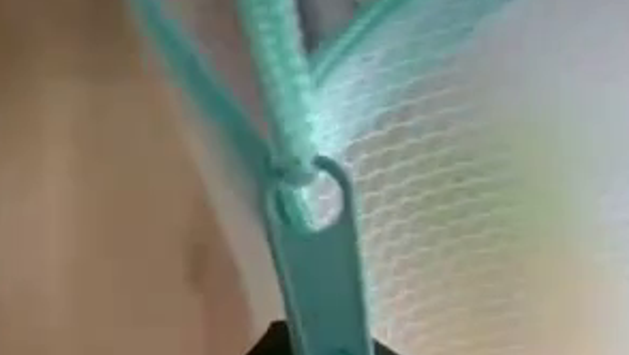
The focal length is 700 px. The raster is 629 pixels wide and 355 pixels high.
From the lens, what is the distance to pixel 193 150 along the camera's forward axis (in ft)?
0.62

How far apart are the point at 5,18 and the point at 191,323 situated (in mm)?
93

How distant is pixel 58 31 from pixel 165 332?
0.08m

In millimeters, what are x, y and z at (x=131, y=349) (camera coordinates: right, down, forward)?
(-47, 44, 171)

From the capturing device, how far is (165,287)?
17.9cm

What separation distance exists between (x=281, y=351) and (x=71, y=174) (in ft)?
0.34

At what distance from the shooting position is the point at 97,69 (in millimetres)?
183

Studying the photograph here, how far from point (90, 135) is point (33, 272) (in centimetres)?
3.9

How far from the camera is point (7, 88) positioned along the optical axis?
17.1 cm

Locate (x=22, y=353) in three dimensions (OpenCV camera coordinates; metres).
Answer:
(-0.071, 0.042, 0.158)

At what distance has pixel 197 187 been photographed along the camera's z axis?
18.9 cm

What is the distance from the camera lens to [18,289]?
0.529 feet

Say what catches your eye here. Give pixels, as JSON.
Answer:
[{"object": "slider ring", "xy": [302, 189]}]

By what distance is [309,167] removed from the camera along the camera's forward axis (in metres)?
0.08

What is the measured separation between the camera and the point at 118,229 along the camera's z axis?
6.94 inches
